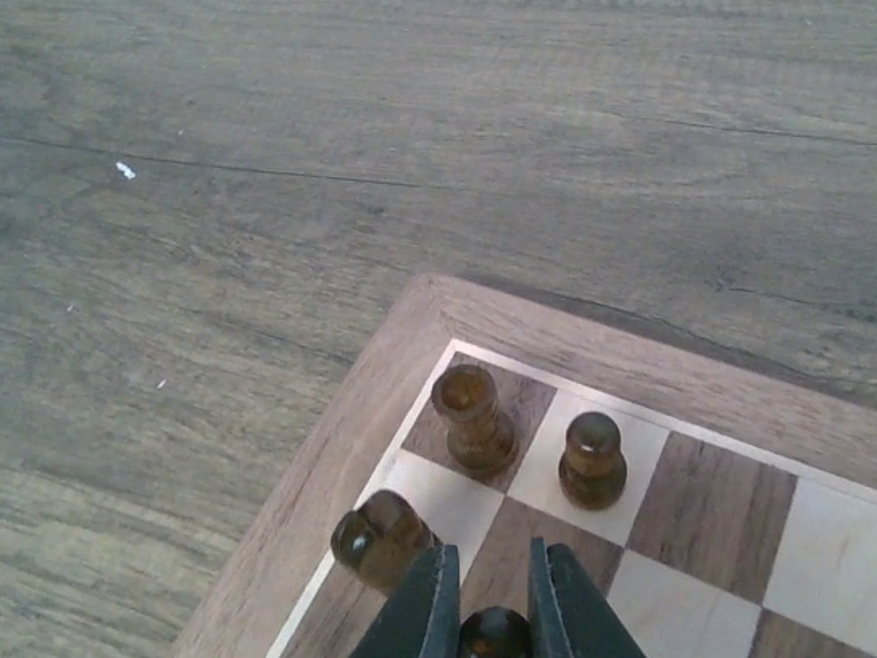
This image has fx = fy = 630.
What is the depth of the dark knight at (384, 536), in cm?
10.7
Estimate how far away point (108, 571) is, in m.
0.182
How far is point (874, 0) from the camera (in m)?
0.259
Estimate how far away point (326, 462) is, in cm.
16.1
